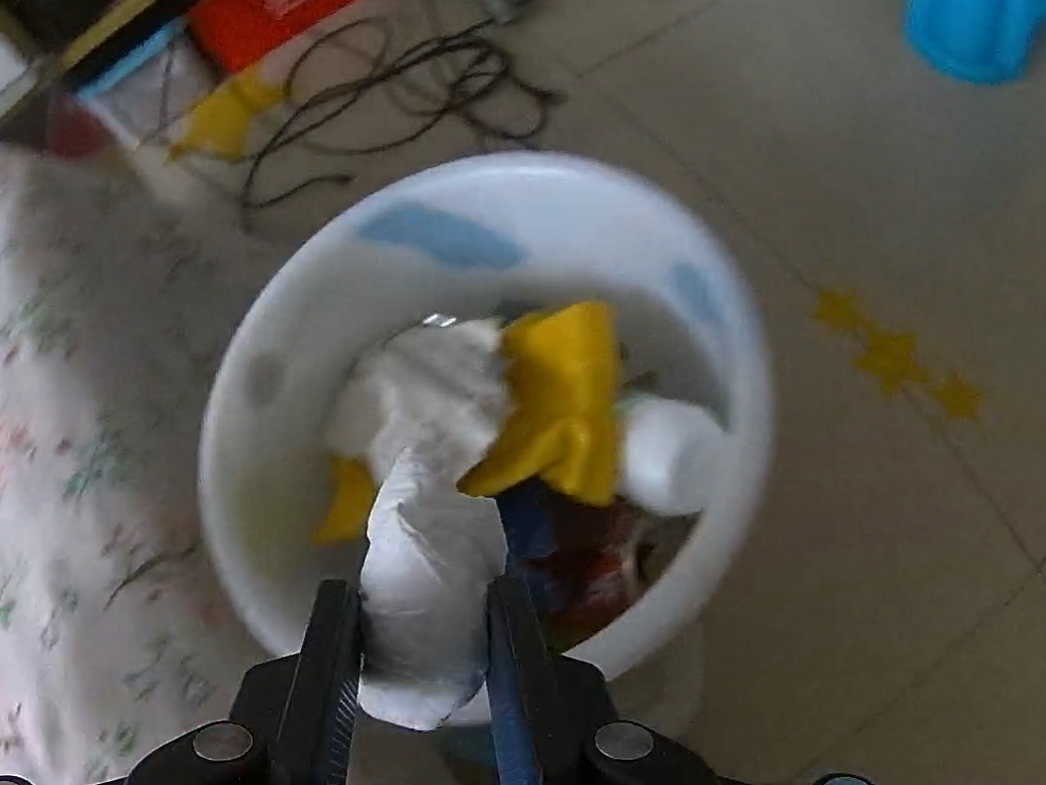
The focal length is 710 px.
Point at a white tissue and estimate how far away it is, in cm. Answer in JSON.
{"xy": [439, 546], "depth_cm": 11.2}
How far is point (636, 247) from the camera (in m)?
0.240
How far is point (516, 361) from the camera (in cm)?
25.2
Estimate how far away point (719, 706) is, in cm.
40.3
